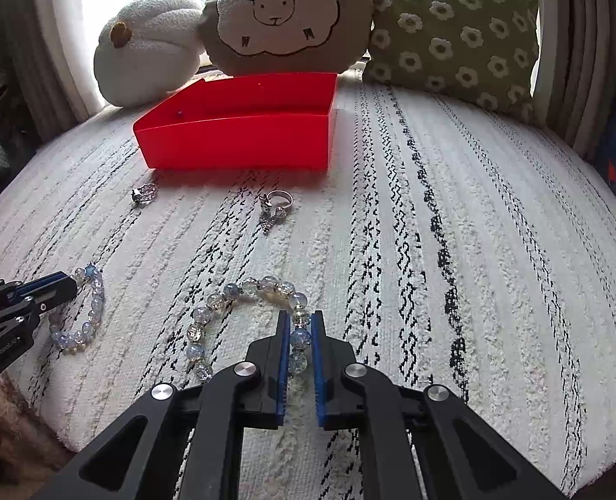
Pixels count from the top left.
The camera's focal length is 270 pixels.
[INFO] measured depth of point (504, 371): 0.112 metres.
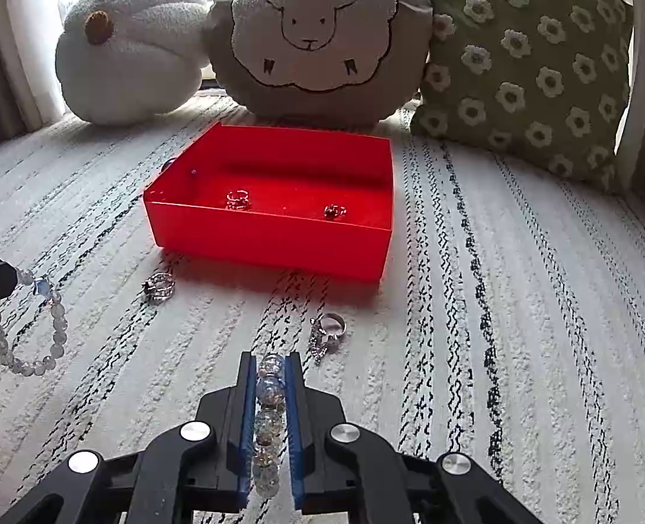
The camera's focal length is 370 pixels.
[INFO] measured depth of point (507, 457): 0.184 metres.
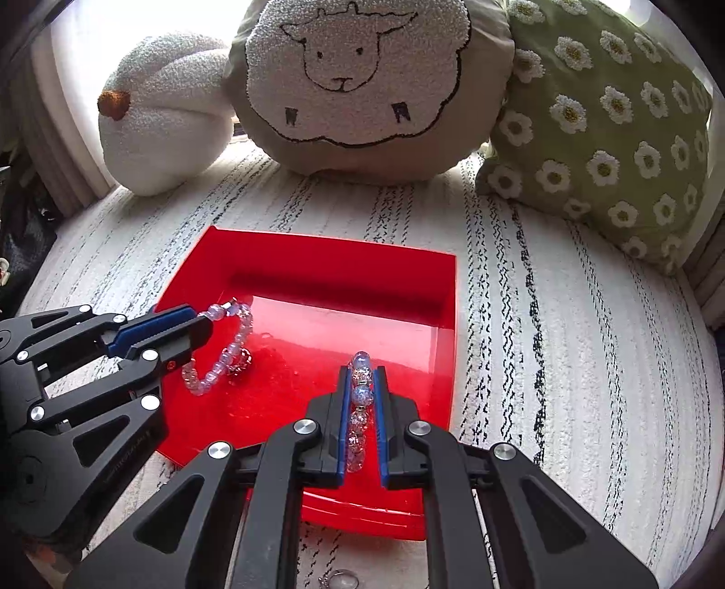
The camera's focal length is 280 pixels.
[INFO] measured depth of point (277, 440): 0.069 metres.
